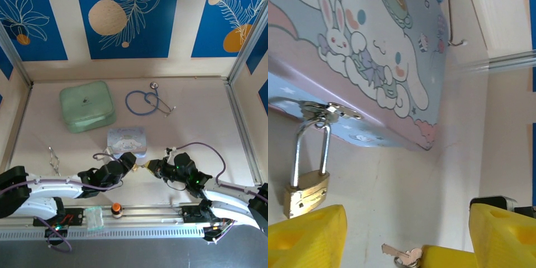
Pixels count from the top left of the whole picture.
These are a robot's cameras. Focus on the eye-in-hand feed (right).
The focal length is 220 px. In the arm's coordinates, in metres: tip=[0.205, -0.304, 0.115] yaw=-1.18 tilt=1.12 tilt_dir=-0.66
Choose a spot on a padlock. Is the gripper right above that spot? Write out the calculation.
Padlock: at (307, 192)
Going straight down, the gripper lands at: (285, 192)
Error right in the picture ≈ 0.012 m
Error up in the picture ≈ -0.003 m
Picture right, in the arm's axes = (cos(yaw), sin(yaw)) = (cos(-1.18), sin(-1.18)) = (0.381, -0.925)
Picture up, in the arm's axes = (-sin(yaw), cos(yaw)) = (0.925, 0.381)
Move = error right * picture right + error up * picture up = 0.012 * (0.381, -0.925) + (-0.003) * (0.925, 0.381) = (0.002, -0.012) m
New position = tip + move = (0.205, -0.304) + (0.002, -0.012) = (0.207, -0.316) m
Length of the move = sqrt(0.002^2 + (-0.012)^2) = 0.012 m
Lined up (within 0.02 m)? 0.012 < 0.02, so yes
